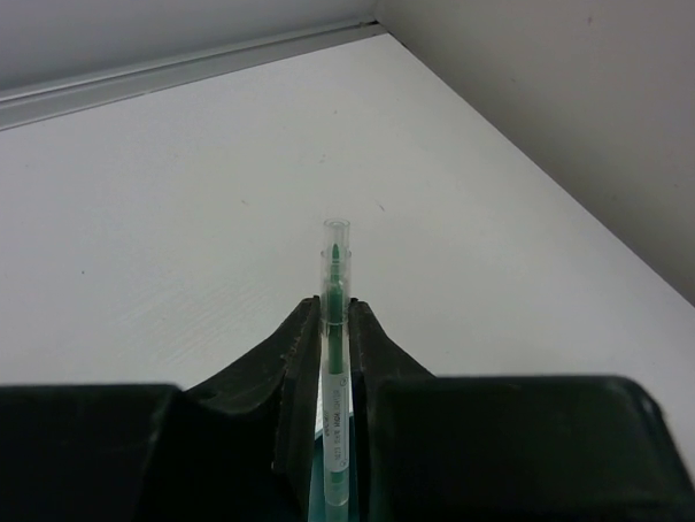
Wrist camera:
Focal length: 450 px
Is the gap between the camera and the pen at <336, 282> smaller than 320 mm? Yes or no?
yes
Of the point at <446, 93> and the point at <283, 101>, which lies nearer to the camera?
the point at <283, 101>
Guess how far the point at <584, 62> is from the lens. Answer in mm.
roughly 574 mm
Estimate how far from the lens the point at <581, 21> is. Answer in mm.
roughly 555 mm
